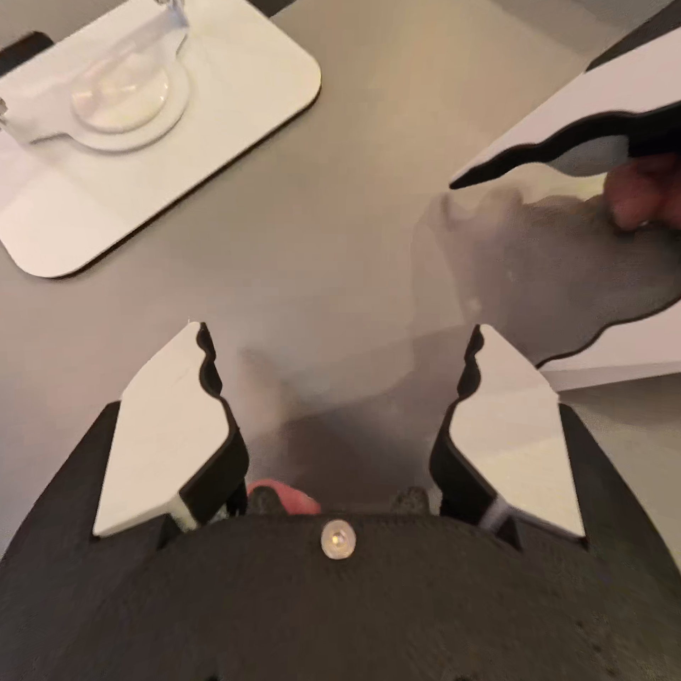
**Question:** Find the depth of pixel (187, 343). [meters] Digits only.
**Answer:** 0.104

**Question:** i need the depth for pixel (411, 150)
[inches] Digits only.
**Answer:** 7.1

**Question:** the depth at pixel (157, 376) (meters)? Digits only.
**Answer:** 0.089

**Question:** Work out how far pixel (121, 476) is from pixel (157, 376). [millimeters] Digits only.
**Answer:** 34

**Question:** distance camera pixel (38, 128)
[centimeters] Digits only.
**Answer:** 18.5

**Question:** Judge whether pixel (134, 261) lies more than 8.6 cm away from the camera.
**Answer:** Yes

